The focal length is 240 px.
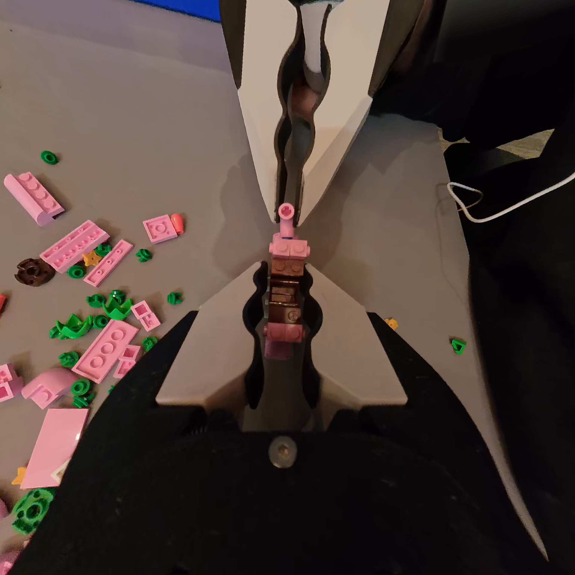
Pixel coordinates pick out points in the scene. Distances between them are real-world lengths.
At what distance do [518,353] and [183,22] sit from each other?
0.385 metres

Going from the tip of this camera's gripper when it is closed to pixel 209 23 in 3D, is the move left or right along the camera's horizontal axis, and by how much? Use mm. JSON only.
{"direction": "left", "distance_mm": 74}

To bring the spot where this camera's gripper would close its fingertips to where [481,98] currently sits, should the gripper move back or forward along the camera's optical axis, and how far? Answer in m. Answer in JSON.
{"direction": "forward", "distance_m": 0.079}

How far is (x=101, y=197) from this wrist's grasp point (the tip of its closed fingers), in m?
0.131

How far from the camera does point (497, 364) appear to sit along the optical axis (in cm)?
16.5

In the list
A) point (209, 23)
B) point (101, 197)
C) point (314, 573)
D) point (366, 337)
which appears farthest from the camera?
point (209, 23)

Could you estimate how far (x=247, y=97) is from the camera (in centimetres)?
11.5

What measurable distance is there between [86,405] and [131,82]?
0.770ft

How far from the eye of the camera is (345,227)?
0.623 ft

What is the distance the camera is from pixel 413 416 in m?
0.061

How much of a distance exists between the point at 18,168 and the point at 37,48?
112 mm

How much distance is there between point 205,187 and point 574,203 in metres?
0.233

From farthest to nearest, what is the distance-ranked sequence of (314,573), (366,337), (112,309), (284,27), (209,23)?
(209,23)
(112,309)
(284,27)
(366,337)
(314,573)

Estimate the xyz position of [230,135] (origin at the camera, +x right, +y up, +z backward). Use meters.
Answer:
(-0.046, 0.123, -0.195)

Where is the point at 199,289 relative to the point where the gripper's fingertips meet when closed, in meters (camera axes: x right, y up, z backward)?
(-0.056, -0.016, -0.001)

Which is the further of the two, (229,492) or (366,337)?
(366,337)

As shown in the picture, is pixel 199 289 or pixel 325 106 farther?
pixel 199 289

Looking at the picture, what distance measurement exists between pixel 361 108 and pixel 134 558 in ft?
0.501

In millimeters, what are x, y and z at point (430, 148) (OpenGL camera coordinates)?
(141, 137, -238)

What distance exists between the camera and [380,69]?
4.10 inches

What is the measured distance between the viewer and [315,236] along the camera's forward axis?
0.597ft

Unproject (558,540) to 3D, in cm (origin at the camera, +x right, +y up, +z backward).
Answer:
(15.4, -14.4, -13.7)

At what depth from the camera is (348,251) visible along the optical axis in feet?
0.603

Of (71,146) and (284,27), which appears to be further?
(71,146)

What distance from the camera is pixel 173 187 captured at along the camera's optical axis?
171mm

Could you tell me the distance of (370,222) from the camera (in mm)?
196

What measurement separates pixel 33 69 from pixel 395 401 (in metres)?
0.309
